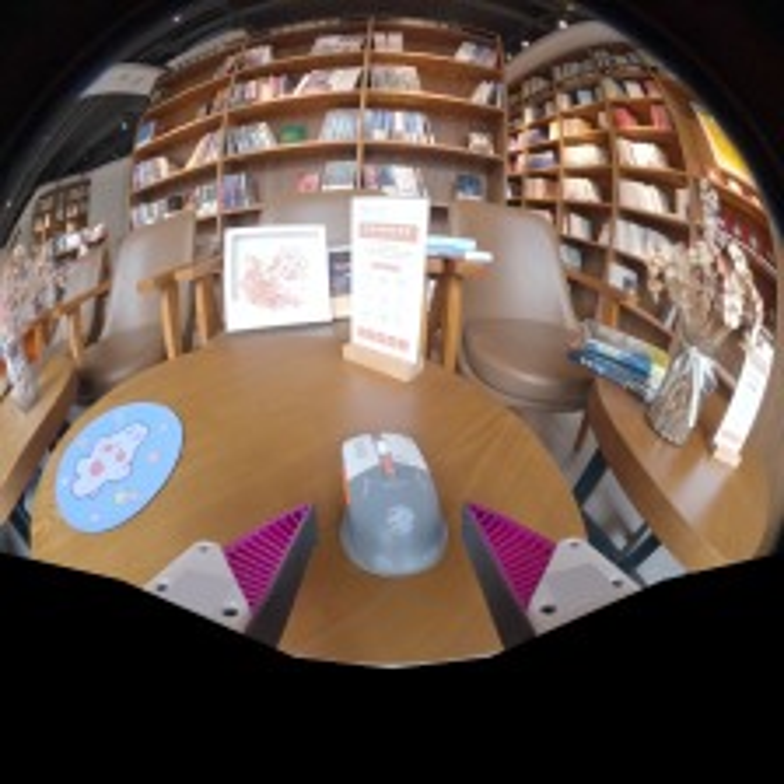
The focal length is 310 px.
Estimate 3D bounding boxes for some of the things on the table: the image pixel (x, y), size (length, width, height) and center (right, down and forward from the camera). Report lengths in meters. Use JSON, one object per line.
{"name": "gray computer mouse", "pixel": [393, 523], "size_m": [0.114, 0.065, 0.040], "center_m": [-0.005, 0.072, 0.203]}

